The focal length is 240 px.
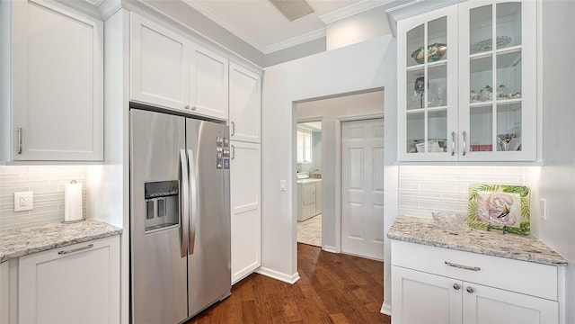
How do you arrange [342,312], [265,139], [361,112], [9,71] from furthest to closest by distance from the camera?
[361,112] → [265,139] → [342,312] → [9,71]

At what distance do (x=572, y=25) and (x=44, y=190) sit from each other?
326 cm

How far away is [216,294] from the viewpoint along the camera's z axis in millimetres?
2244

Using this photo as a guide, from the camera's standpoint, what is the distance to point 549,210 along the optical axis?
4.44 ft

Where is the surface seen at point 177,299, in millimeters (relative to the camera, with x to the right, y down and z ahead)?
(-857, 1066, 1903)

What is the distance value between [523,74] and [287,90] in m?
1.86

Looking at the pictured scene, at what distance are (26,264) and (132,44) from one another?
1.43 metres

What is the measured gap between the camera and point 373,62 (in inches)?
86.1

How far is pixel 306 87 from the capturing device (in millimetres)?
2547

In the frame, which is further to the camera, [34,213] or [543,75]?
[34,213]

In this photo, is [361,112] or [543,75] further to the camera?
[361,112]

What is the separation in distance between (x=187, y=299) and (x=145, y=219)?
0.77m

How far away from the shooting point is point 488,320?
135cm

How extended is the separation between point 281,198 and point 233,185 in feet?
1.86

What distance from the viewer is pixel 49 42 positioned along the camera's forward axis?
1.53 m

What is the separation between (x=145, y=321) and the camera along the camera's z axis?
1.72 metres

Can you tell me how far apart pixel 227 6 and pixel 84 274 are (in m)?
2.71

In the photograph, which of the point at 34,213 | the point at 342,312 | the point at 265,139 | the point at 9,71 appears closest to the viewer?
the point at 9,71

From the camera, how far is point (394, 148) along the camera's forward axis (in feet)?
6.83

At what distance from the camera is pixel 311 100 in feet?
8.43

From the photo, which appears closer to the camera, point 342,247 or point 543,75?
point 543,75

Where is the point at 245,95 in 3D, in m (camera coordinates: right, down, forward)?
(-0.45, -0.71, 2.63)

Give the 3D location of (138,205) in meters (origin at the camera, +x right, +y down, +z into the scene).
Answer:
(-1.02, 0.30, 1.68)
